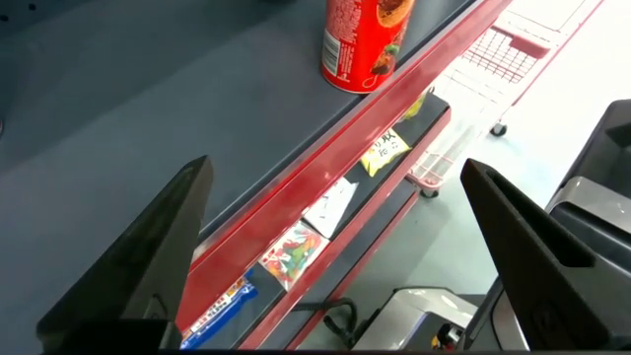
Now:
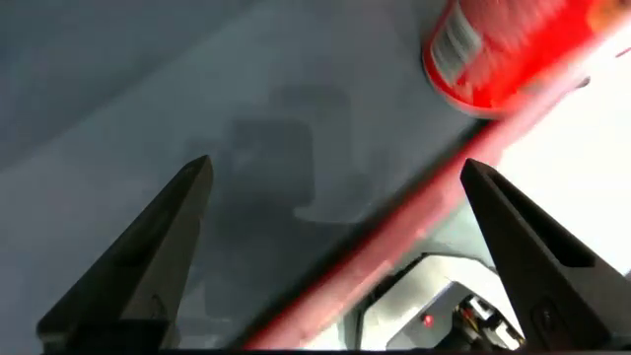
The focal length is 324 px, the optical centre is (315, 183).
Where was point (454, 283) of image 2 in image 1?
[428, 314]
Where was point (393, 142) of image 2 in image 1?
[306, 112]
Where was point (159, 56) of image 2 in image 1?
[150, 82]
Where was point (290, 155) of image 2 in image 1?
[240, 125]
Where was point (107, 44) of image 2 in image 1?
[115, 78]
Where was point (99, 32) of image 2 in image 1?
[109, 72]
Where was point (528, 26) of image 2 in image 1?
[357, 30]
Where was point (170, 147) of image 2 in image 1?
[160, 129]
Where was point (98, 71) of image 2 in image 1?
[108, 93]
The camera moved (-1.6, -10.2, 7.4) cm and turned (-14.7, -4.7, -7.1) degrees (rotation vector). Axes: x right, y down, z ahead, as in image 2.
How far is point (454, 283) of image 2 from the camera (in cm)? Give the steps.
In image 1: (428, 314)
Lens distortion: small
Corrected for the turn = (428, 314) rotated by (14.7, 4.7, 7.1) degrees = (438, 241)
Parallax in y = 241 - 283 = -42 px
Pixels from centre = 241 - 183 = 58 px
Depth = (focal length · move down - pixels from centre · move ahead) / parallax = (324 · (-10.2) - 58 · 7.4) / (-42) = (-3304.8 - 429.2) / (-42) = -3734 / (-42) = 88.9 cm
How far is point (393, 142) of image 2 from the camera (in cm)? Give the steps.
In image 1: (306, 112)
Lens distortion: small
Corrected for the turn = (306, 112) rotated by (14.7, 4.7, 7.1) degrees = (348, 18)
Parallax in y = 18 - 142 = -124 px
Pixels from centre = 18 - 183 = -165 px
Depth = (focal length · move down - pixels from centre · move ahead) / parallax = (324 · (-10.2) - (-165) · 7.4) / (-124) = (-3304.8 - (-1221)) / (-124) = -2083.8 / (-124) = 16.8 cm
